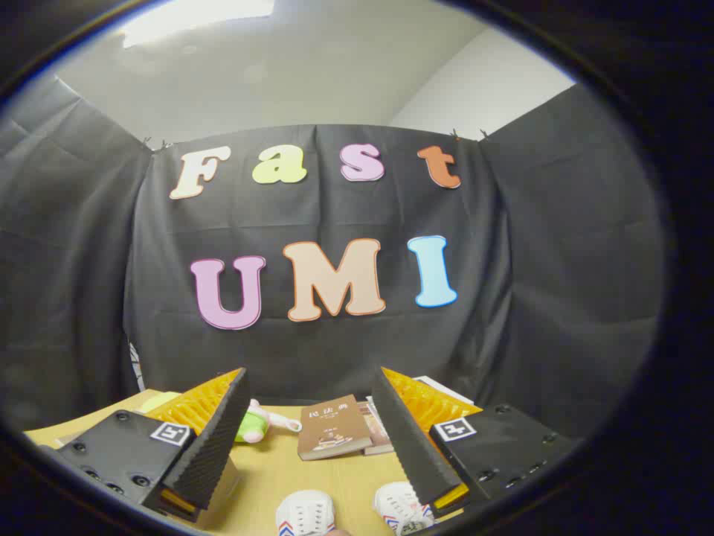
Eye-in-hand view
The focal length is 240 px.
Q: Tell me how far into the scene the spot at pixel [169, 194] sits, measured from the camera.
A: 89.4 centimetres.
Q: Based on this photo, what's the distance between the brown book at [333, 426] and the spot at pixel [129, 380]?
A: 92.3 centimetres.
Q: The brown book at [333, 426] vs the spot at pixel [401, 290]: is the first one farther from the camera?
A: No.
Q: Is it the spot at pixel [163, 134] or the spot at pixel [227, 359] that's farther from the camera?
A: The spot at pixel [163, 134].
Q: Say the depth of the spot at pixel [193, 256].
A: 85.2 centimetres.
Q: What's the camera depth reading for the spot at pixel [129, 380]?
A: 58.0 centimetres.
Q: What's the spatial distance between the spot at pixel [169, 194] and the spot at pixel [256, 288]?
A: 74.4 centimetres.
